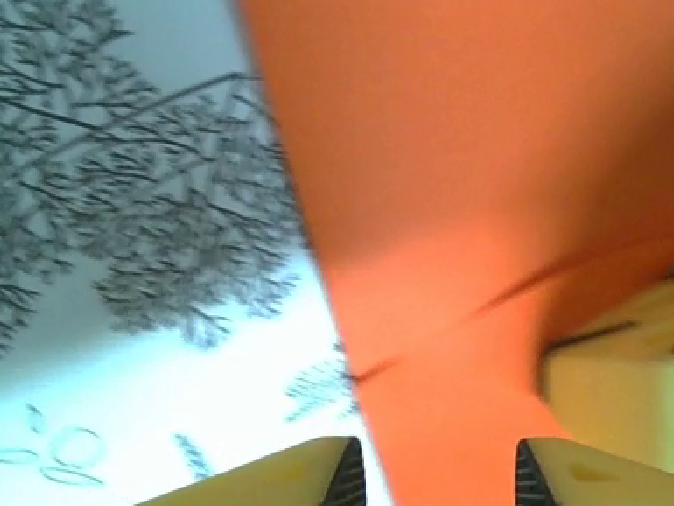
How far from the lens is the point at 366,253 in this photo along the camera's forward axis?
0.130m

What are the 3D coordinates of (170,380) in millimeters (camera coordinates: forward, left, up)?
(124, 28, -22)

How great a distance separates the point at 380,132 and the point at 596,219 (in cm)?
5.6

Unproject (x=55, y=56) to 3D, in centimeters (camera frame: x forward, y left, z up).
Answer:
(10.6, 4.2, 2.9)

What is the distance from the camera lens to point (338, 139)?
123 mm

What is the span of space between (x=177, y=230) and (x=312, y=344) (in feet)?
0.108

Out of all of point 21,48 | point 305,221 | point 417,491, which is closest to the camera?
point 21,48

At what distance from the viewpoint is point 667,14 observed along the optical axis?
0.460 feet

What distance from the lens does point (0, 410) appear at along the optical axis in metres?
0.116

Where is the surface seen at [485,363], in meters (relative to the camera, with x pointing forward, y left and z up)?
(0.144, -0.032, -0.024)

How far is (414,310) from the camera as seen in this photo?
0.447 feet

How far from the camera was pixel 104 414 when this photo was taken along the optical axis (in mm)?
122

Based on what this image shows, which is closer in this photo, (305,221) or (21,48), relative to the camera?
(21,48)

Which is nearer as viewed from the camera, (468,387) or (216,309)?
(216,309)

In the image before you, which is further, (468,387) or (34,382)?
(468,387)

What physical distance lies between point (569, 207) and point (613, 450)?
51 millimetres

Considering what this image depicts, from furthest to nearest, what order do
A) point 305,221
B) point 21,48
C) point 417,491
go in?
point 417,491, point 305,221, point 21,48

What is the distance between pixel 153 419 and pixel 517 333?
75 mm

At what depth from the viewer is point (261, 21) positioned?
114mm

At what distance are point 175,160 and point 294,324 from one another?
0.037 meters

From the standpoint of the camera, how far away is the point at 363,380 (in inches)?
5.38

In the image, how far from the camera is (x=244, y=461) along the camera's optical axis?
13.2cm

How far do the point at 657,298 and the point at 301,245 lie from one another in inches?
3.21
